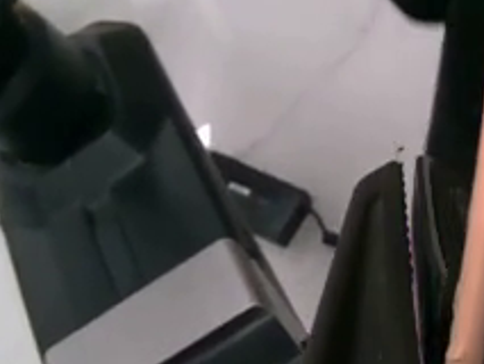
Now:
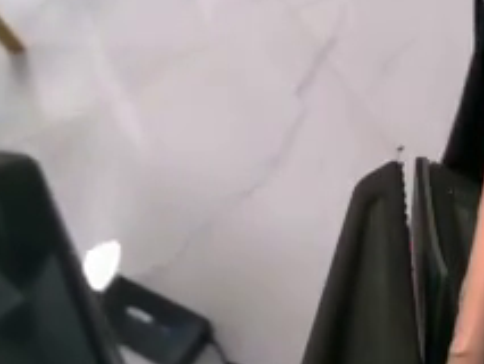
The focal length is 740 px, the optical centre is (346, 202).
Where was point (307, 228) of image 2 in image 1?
[399, 97]
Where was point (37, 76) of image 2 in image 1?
out of view
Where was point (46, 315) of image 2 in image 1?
[167, 174]
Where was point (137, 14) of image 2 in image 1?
out of view
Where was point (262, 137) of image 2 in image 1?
[348, 7]
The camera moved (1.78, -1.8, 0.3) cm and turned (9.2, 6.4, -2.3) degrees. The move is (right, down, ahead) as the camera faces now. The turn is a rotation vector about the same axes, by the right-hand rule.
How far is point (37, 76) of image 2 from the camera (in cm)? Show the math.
In image 1: out of view, so can't triangulate
Depth ≈ 159.0 cm
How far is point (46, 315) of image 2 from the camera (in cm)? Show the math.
In image 1: (167, 174)
Lens distortion: small
With the camera's turn undone = (167, 174) rotated by (-9.2, -6.4, 2.3) degrees = (74, 285)
Disparity in y = 285 − 315 = -30 px
Pixels from centre = 285 − 202 = 83 px
Depth = (focal length × move down − pixels from centre × move ahead) ÷ disparity = (740 × (-1.8) − 83 × 0.3) ÷ (-30) = (-1332 − 24.9) ÷ (-30) = -1356.9 ÷ (-30) = 45.2 cm
